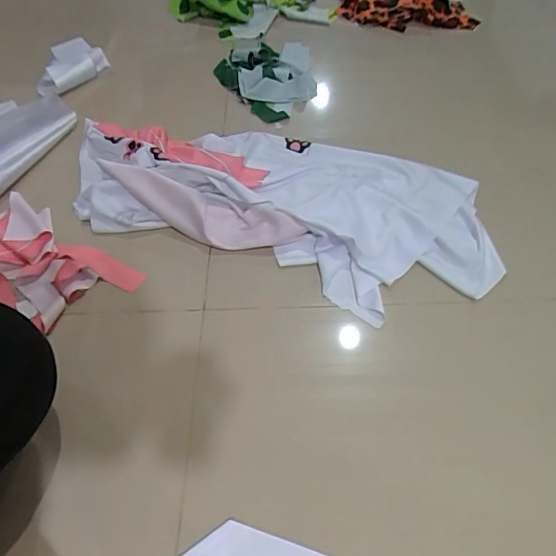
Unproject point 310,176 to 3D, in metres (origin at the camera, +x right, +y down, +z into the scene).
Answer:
(0.043, -0.132, 0.635)

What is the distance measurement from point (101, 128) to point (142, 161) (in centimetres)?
10.5

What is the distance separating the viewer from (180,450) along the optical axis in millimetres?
464

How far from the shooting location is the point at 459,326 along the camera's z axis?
0.527 meters

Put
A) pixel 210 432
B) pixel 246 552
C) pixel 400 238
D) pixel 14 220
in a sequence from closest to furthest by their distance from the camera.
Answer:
pixel 246 552, pixel 210 432, pixel 400 238, pixel 14 220

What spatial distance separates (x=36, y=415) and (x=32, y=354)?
0.209ft

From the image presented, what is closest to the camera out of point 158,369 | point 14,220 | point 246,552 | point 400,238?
point 246,552

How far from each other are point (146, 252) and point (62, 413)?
21.5cm

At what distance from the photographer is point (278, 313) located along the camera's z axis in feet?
1.791

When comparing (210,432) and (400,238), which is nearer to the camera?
(210,432)

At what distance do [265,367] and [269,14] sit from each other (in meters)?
0.703

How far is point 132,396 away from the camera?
504 mm

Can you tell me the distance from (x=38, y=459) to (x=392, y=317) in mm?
381

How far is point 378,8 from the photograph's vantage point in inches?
32.44

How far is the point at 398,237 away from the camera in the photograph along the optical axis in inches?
22.95

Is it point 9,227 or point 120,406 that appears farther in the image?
point 9,227

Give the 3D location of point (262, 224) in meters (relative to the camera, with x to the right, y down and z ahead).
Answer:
(-0.020, -0.066, 0.602)

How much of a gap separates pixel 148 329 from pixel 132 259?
106 millimetres

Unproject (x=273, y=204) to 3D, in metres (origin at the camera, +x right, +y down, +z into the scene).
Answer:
(-0.006, -0.091, 0.600)

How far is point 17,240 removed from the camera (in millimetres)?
622

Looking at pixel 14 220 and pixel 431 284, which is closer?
pixel 431 284

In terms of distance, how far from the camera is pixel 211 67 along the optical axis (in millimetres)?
854

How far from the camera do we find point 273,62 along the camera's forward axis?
0.819 meters
